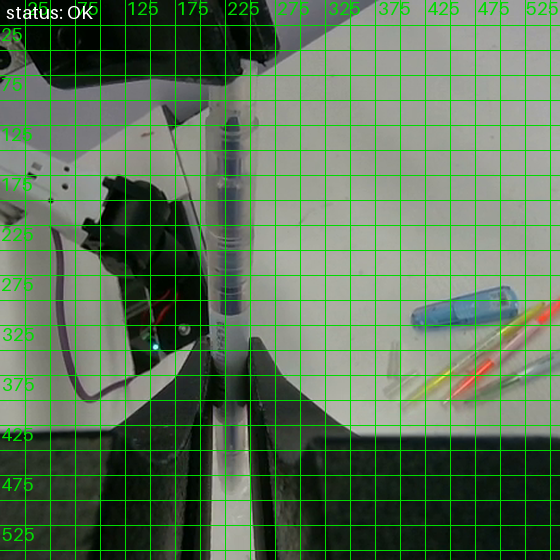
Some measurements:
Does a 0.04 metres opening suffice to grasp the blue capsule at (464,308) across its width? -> Yep.
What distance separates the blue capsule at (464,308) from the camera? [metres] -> 0.415 metres.
